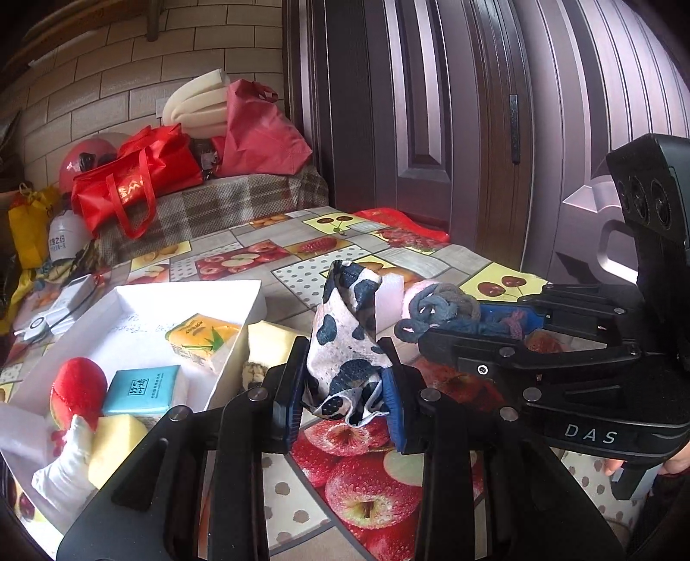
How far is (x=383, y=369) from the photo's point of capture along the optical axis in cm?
9.7

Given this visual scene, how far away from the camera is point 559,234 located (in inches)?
17.69

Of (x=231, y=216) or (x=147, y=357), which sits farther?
(x=231, y=216)

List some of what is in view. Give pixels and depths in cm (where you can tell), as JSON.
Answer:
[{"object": "cow-print cloth", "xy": [347, 341], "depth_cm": 10.0}, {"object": "white box", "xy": [129, 310], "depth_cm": 29.9}, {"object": "red plush", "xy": [77, 388]}, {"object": "blue tissue pack", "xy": [144, 388], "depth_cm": 15.3}, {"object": "yellow tissue pack", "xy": [200, 341], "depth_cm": 20.9}, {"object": "yellow sponge", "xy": [114, 444]}]

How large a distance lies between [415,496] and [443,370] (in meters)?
0.12

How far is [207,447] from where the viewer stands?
0.07 meters

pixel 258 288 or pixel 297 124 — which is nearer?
pixel 258 288

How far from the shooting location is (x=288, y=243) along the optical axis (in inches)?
20.28

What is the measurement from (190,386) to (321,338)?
0.576ft

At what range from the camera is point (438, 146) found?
66.7 centimetres

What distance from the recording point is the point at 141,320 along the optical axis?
11.28 inches

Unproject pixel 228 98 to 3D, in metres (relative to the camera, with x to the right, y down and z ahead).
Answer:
(-0.332, -0.550, 0.595)

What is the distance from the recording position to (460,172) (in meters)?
0.63

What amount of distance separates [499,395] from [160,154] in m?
0.84

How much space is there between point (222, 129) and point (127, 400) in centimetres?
85.9

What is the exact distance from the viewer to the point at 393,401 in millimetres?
80

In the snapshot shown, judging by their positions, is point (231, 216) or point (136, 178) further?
point (231, 216)

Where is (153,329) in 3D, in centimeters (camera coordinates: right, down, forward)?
(-23.6, 5.8, 27.1)
